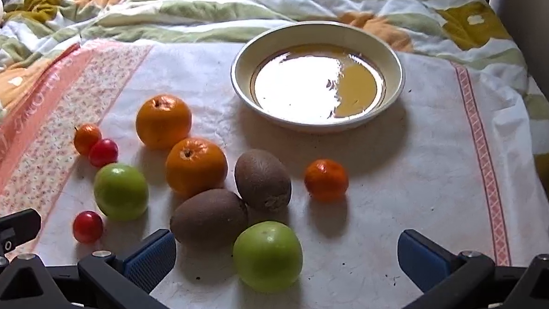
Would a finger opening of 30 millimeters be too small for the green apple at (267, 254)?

Yes.

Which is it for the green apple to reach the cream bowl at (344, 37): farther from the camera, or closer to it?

Farther.

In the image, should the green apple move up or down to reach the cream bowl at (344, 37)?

Up.

